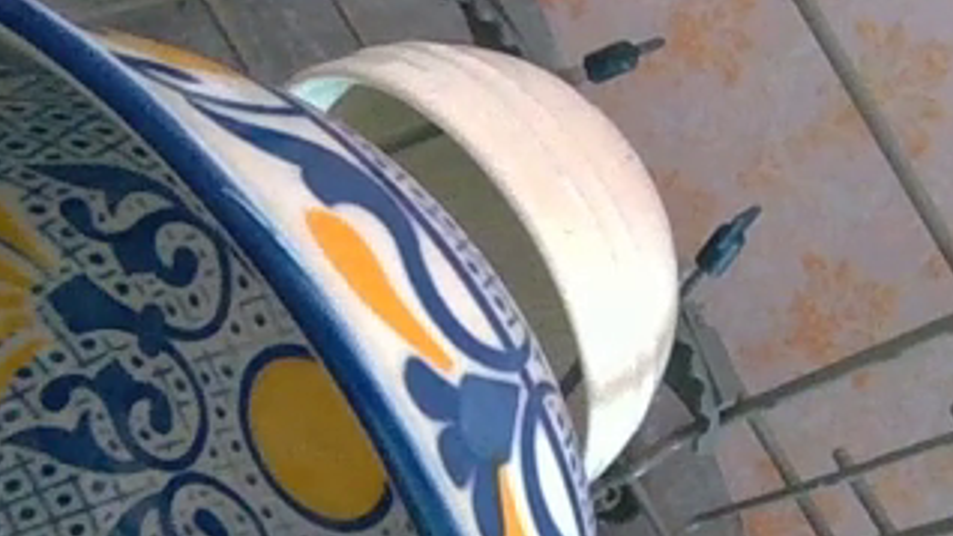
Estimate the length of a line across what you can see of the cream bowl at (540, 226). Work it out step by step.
Actual span ≈ 9.0 cm
Edges: (404, 45), (663, 375)
Apparent span = √((663 − 404)² + (375 − 45)²) = 420 px
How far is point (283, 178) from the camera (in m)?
0.08
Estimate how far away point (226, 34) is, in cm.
35.9
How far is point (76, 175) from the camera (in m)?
0.13
